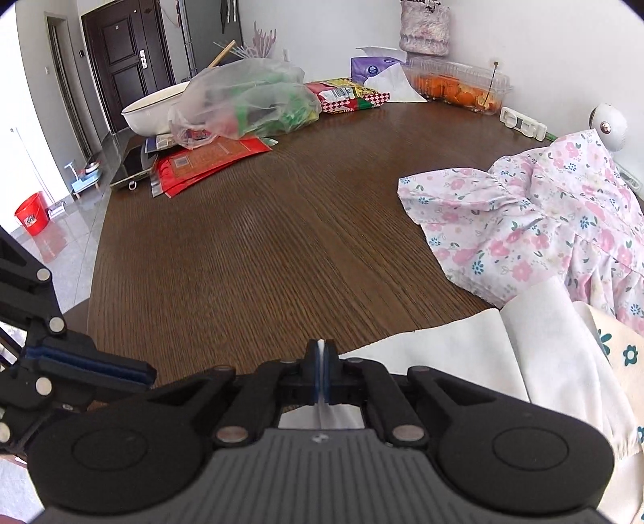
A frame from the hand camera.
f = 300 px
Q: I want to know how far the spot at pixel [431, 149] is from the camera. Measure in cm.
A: Maybe 35.7 cm.
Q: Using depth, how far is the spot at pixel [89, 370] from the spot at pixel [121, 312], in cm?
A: ~14.4 cm
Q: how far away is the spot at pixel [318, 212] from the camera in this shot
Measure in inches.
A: Somewhere near 10.7 in.
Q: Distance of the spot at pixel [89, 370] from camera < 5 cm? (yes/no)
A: no
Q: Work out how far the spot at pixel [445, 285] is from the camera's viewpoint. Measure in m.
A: 0.204 m or so.
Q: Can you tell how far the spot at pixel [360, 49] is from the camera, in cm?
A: Depth: 56.7 cm.
